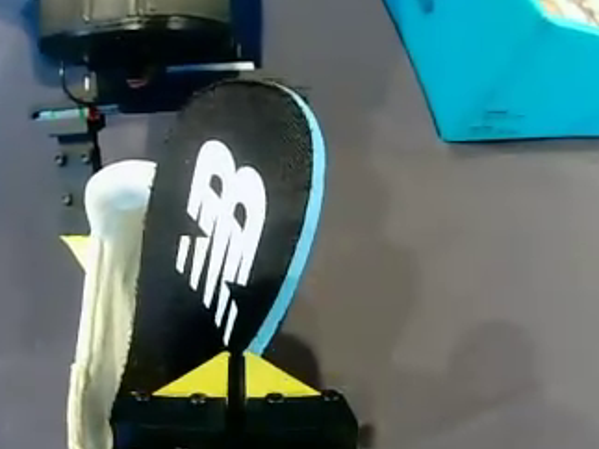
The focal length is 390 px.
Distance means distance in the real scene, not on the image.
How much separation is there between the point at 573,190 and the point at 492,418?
0.201 meters

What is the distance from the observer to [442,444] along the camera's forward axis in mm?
217

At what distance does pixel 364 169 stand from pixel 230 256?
18.0cm

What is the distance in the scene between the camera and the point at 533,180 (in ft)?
0.915

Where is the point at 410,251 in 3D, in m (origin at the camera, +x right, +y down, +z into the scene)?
(0.074, 0.018, 0.252)

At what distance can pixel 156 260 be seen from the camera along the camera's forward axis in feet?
0.384

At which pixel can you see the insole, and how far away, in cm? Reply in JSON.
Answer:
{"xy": [223, 229], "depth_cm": 10.4}

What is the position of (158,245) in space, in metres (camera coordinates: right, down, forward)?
(-0.044, 0.007, 0.117)

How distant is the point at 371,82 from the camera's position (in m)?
0.287

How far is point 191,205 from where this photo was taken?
109mm

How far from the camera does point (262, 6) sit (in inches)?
11.89

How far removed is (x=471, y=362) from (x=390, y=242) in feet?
0.333

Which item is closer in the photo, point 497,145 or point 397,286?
point 397,286

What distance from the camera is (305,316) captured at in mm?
233

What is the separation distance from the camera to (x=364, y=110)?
27.9 centimetres

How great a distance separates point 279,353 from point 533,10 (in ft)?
0.782

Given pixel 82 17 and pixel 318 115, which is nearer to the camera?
pixel 82 17

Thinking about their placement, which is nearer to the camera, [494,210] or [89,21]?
[89,21]
